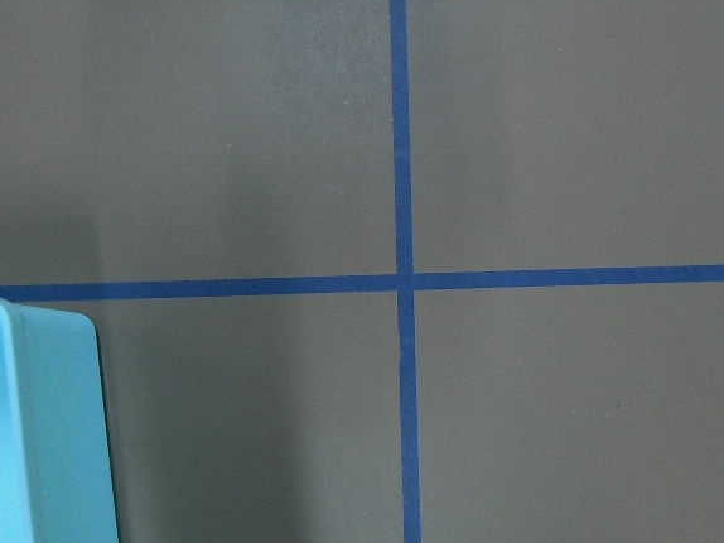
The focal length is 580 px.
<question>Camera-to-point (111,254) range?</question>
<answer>approx. 347 millimetres</answer>
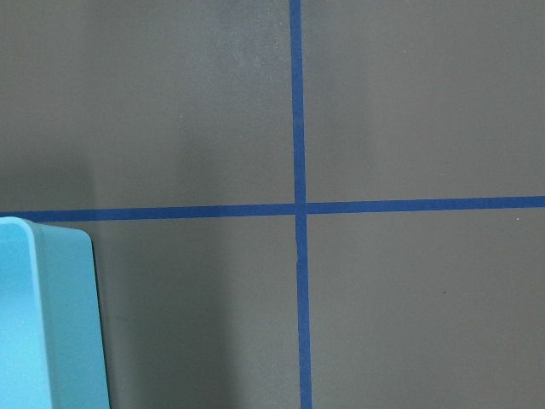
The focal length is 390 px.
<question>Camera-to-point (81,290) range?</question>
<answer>approx. 305 millimetres</answer>
